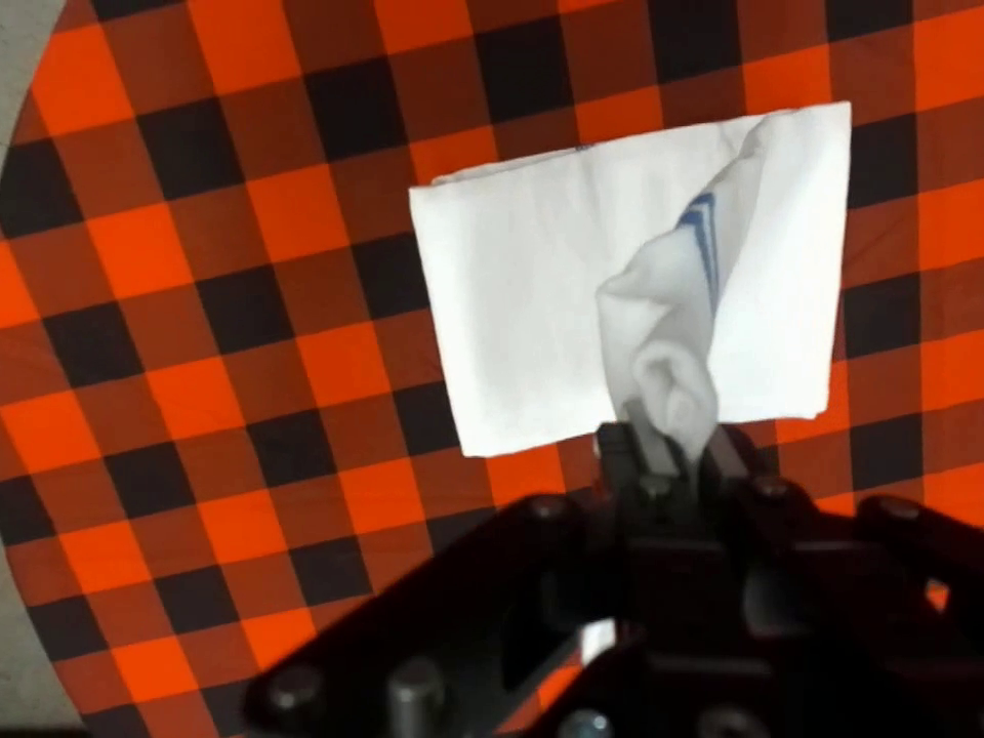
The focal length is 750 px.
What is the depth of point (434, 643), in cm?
9.3
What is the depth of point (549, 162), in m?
0.356
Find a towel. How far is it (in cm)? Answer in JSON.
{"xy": [641, 290], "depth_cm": 17.1}
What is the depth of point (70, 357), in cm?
39.4
